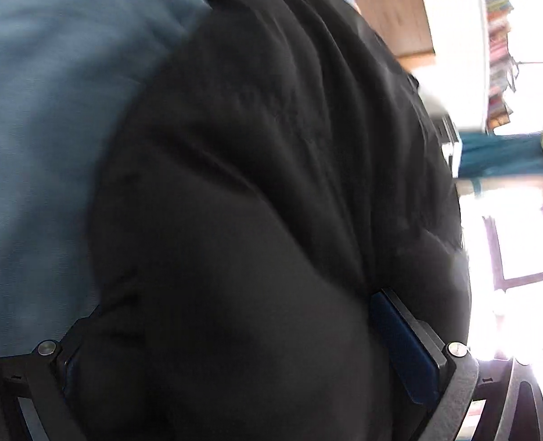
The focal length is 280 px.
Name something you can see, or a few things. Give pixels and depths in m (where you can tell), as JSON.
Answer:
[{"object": "bright window", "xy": [524, 261]}, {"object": "bookshelf", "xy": [497, 14]}, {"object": "black padded jacket", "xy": [269, 181], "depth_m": 0.089}]

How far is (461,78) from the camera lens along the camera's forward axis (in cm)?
137.0

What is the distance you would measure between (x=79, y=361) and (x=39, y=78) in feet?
0.351

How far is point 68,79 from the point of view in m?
0.082

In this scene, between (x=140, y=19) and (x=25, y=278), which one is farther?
(x=140, y=19)

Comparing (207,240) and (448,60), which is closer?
(207,240)

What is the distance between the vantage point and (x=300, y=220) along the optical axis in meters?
0.091

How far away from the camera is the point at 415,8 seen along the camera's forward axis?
40.08 inches

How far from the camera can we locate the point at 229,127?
3.50 inches

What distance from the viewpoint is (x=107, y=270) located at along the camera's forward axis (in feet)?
0.273

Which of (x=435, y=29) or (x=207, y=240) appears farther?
(x=435, y=29)

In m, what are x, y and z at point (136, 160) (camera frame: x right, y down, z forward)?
(-0.048, -0.021, 0.088)

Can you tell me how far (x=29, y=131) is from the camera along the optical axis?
0.070 m

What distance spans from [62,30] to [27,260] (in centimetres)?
10.1

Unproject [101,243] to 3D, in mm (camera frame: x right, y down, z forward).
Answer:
(-62, 9, 87)

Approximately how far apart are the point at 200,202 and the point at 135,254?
2.8 centimetres

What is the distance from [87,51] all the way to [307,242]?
12.8cm

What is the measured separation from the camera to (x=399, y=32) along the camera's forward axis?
1176 mm
